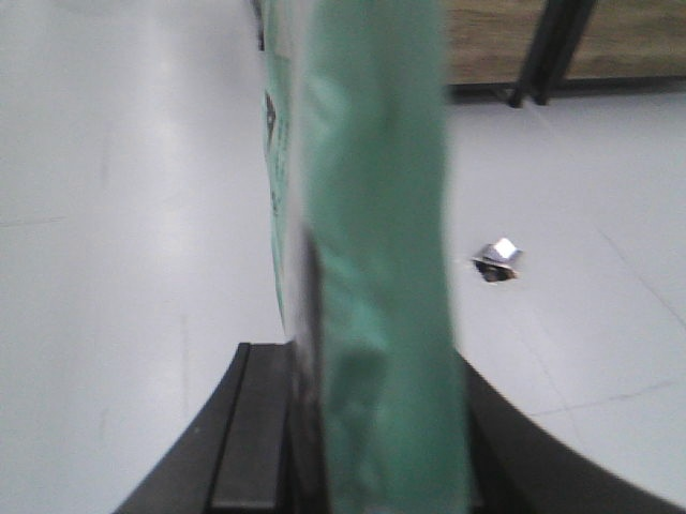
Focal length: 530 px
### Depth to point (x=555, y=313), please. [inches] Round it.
Roughly 57 in.

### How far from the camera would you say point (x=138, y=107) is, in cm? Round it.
Roughly 200 cm.

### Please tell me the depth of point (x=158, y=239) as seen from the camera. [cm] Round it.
The camera is 150 cm from point (x=158, y=239).

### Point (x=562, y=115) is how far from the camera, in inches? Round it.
91 in or so.

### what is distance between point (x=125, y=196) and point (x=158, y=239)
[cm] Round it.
That's roughly 22 cm.

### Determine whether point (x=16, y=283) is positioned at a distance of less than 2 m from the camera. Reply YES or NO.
YES

